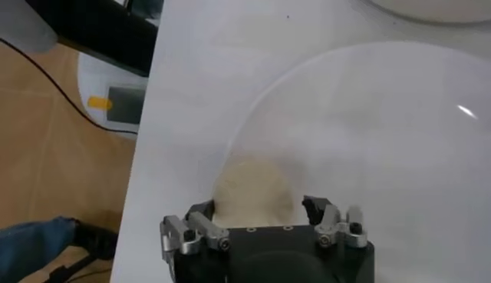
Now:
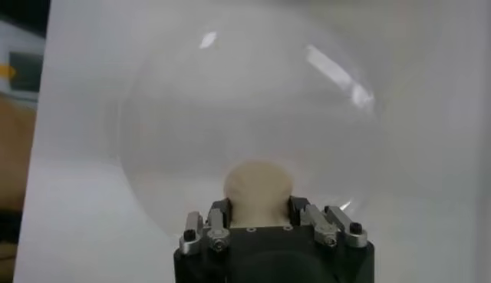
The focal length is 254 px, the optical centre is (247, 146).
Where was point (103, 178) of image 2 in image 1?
hidden
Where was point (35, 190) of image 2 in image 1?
[122, 258]
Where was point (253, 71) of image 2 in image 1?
[388, 128]
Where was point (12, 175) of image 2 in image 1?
[101, 195]
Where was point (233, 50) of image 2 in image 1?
[361, 101]
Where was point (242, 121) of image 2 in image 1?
[370, 195]
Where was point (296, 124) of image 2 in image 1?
[451, 204]
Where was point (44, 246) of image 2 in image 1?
out of view
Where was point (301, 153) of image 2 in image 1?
[459, 248]
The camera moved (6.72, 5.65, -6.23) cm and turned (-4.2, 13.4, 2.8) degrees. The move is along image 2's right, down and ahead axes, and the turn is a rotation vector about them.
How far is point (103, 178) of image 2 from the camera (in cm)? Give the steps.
In image 1: hidden, so can't triangulate
Depth by eye ≈ 31.1 cm
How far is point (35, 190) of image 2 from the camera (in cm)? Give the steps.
In image 1: (122, 258)
Lens distortion: small
Without the rotation = (122, 258) rotated by (4.2, -13.4, -2.8) degrees = (49, 260)
Parallax in y = 260 - 190 = 70 px
Pixels from centre = 260 - 146 = 114 px
Depth = (focal length × move down - pixels from centre × move ahead) / parallax = (254 × 5.65 - 114 × (-6.23)) / 70 = (1435.1 - (-710.22)) / 70 = 2145.32 / 70 = 30.6 cm
